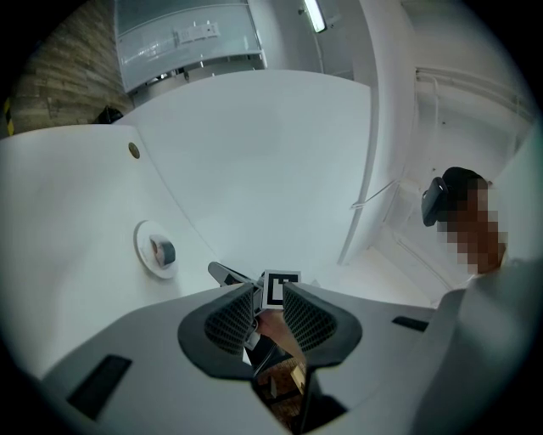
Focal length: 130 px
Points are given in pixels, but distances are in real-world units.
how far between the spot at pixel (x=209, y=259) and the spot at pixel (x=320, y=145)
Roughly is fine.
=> About 88 cm
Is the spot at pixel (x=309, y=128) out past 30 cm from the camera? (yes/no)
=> Yes
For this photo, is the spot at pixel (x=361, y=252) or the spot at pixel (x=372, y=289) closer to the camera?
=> The spot at pixel (x=372, y=289)
